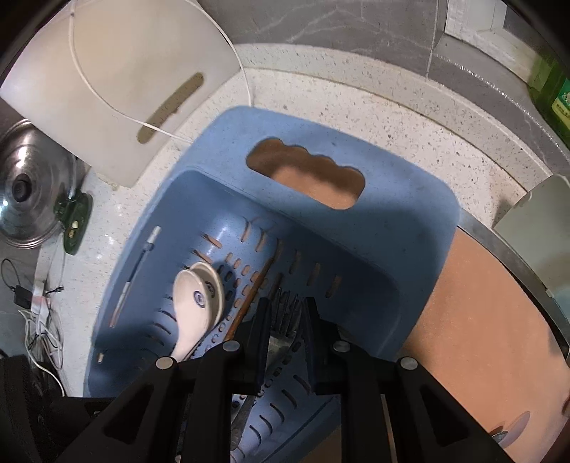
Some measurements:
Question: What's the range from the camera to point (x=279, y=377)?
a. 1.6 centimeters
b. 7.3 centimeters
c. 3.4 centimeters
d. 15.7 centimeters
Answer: d.

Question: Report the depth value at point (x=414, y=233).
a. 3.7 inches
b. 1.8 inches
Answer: a.

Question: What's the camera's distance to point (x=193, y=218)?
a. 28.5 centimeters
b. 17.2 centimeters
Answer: b.

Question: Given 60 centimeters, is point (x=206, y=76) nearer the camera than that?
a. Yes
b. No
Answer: a.

